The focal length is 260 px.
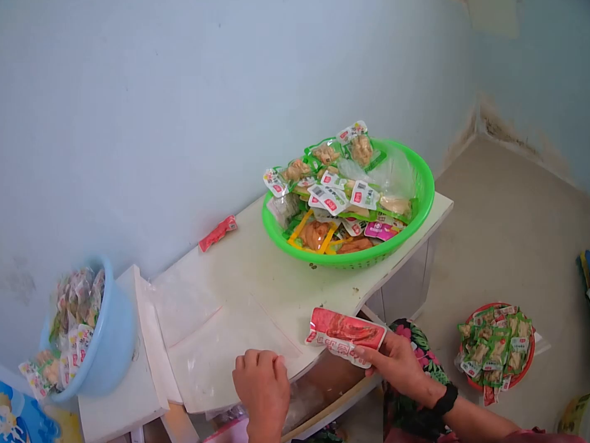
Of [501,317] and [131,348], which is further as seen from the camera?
[501,317]

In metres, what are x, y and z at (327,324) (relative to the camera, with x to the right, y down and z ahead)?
(0.057, 0.180, 0.420)

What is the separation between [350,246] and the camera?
44.5 centimetres

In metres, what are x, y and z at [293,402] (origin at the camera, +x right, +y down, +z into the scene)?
(-0.001, 0.395, 0.459)

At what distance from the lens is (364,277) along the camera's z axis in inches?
18.93

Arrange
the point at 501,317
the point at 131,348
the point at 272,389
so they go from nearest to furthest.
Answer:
1. the point at 272,389
2. the point at 131,348
3. the point at 501,317

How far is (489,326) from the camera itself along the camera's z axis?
69.2 cm

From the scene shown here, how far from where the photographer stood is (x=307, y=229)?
51.0 centimetres

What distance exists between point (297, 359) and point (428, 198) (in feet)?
1.211

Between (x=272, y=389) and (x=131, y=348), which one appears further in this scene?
(x=131, y=348)

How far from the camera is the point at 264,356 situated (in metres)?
0.384

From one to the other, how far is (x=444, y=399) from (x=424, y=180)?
0.387 meters

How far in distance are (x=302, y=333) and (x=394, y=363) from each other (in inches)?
7.14

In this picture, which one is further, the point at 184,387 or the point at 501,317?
the point at 501,317

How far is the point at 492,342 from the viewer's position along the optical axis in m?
0.645

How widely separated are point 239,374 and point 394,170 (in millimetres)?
489

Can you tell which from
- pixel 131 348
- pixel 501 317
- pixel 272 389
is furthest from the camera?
pixel 501 317

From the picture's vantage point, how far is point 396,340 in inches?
13.42

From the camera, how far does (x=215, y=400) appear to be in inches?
15.37

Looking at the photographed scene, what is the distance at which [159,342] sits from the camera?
0.502m

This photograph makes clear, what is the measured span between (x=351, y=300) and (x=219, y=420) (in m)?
0.392

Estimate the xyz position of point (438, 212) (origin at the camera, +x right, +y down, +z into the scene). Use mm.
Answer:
(320, -22, 508)

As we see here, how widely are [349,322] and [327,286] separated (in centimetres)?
10.9
